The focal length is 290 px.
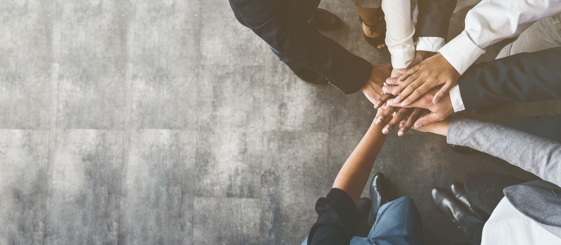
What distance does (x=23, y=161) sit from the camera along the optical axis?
2.36 meters

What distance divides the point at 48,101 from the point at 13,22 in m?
0.73

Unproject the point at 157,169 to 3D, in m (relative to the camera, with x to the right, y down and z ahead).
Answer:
(-0.96, 0.37, 2.30)

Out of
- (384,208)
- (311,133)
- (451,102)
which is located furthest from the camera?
(311,133)

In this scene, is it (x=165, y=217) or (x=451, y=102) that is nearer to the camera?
(x=451, y=102)

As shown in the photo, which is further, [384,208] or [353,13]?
[353,13]

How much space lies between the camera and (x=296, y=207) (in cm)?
223

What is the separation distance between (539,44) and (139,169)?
2.73m

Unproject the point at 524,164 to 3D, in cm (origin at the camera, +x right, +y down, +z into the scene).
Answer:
(96, 16, 115)

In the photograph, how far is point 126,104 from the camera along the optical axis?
2.33m

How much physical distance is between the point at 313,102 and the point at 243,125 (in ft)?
1.89

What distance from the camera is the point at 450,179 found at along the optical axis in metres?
2.20

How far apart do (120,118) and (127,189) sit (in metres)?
0.56

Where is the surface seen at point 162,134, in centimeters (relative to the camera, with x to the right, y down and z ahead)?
(-93, 9, 231)

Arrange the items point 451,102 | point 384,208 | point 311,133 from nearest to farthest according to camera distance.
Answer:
point 451,102 < point 384,208 < point 311,133

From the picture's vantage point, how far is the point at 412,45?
152 cm

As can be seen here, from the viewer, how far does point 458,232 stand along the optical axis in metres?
2.16

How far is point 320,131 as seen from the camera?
2252 millimetres

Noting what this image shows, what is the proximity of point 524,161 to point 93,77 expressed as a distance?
9.12ft

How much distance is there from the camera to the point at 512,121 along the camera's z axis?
5.88 ft

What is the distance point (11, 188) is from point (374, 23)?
3094 mm

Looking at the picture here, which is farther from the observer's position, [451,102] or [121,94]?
[121,94]

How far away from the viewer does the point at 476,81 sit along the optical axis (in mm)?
1299
